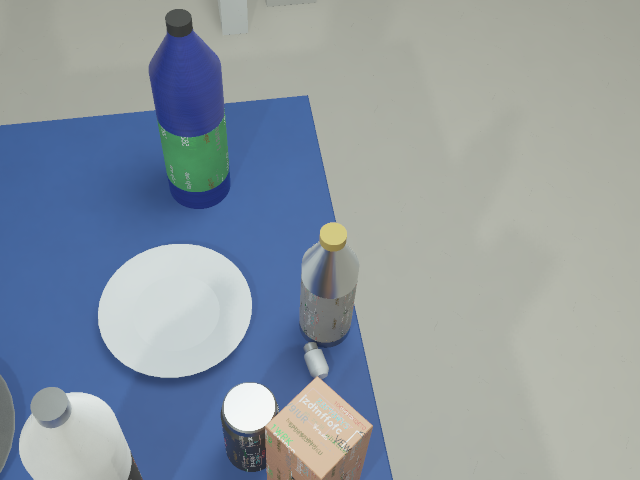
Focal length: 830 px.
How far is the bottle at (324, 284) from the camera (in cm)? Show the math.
Real size ≈ 6.4 cm
Opposite edges: (301, 283), (356, 286)
Apparent size = √((356 − 301)² + (286 − 283)²) = 55 px
Depth = focal length × real size / apparent size = 830 × 6.4 / 55 = 96.6 cm
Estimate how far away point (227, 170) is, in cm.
116.1
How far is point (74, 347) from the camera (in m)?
1.054
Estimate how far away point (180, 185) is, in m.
1.143
